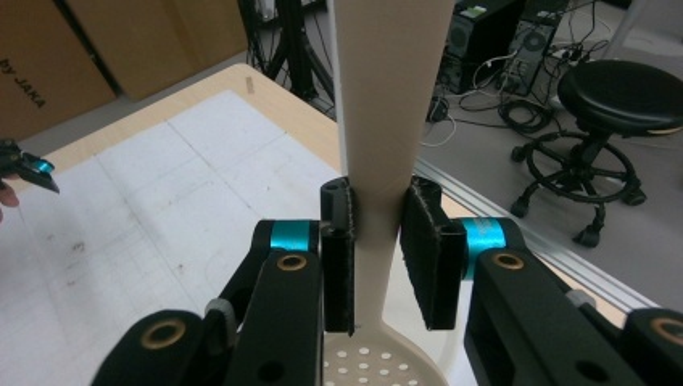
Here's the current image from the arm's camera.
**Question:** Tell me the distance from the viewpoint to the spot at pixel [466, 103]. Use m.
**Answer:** 1.65 m

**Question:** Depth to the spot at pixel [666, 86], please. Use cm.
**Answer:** 90 cm

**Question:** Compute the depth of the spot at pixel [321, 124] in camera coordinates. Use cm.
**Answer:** 60 cm

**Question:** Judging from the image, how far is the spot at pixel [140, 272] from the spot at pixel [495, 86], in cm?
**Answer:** 168 cm

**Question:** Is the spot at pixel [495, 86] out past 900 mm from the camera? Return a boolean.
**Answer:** true

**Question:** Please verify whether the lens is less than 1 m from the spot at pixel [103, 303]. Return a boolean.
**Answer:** true

